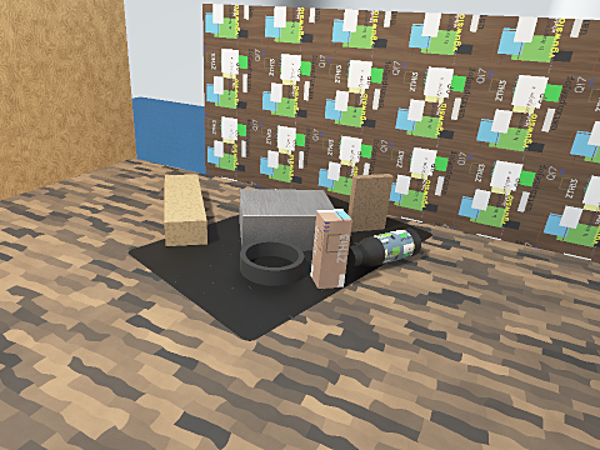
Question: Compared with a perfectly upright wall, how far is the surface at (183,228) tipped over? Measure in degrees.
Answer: 1

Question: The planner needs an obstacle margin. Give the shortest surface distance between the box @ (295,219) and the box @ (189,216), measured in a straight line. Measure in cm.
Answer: 5.4

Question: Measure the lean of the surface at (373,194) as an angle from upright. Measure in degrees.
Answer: 0

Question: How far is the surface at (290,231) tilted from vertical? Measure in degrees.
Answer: 0

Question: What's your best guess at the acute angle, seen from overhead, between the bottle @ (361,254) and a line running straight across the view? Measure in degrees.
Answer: 32

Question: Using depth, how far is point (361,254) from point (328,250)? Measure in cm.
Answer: 7.9

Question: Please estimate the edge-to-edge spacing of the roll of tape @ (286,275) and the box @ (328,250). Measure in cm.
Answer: 1.2

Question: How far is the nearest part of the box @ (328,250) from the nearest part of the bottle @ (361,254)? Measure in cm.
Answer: 2.3

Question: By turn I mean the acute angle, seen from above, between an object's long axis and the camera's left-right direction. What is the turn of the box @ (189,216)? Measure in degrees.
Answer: 75

